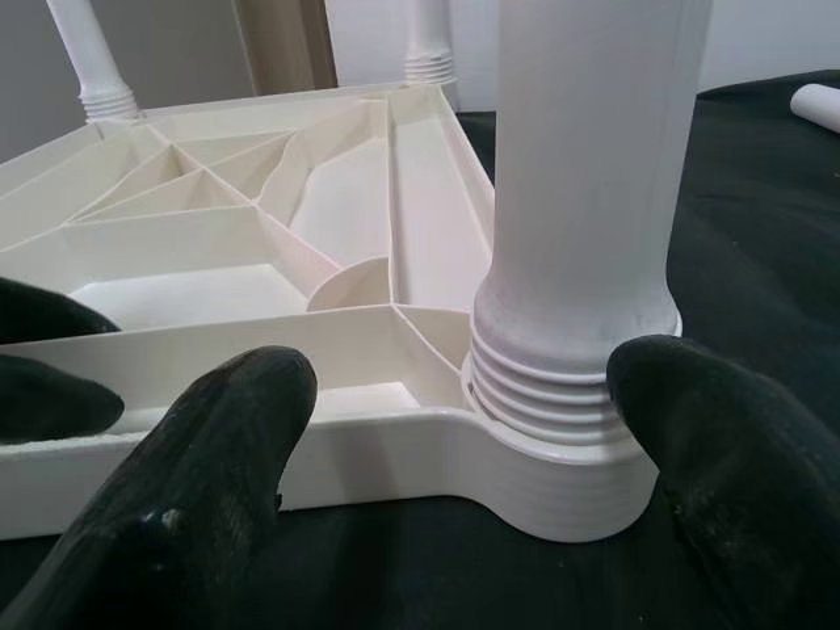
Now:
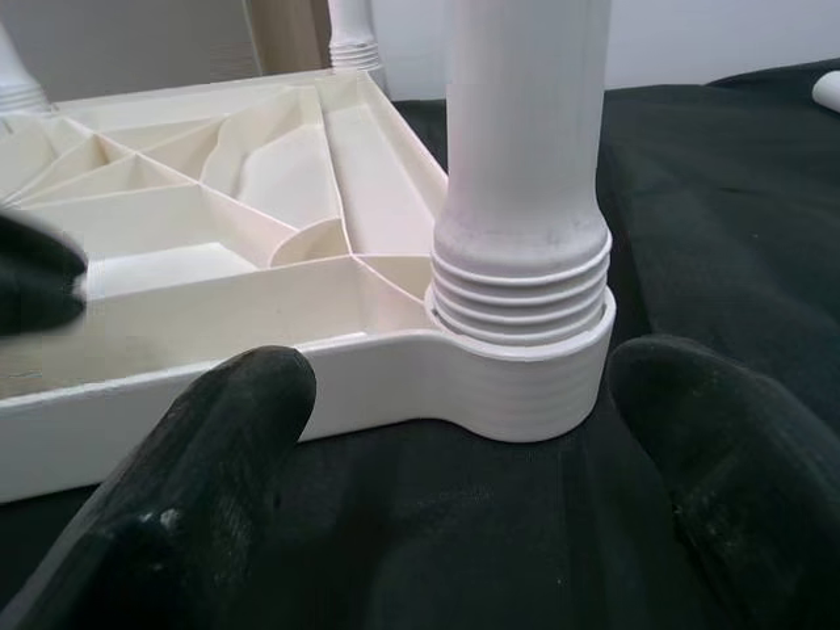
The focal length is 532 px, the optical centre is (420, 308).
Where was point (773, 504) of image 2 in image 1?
on the gripper
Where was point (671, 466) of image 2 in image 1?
on the gripper
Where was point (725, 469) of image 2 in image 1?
on the gripper
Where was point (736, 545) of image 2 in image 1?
on the gripper
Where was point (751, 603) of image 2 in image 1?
on the gripper
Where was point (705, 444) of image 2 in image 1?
on the gripper
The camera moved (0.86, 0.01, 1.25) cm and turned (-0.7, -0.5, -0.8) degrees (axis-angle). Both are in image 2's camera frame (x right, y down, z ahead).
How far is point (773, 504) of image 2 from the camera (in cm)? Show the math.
In image 1: it moves with the camera, so can't triangulate
Depth by eye ≈ 6.3 cm
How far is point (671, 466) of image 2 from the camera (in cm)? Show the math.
In image 1: it moves with the camera, so can't triangulate
Depth by eye ≈ 8.2 cm
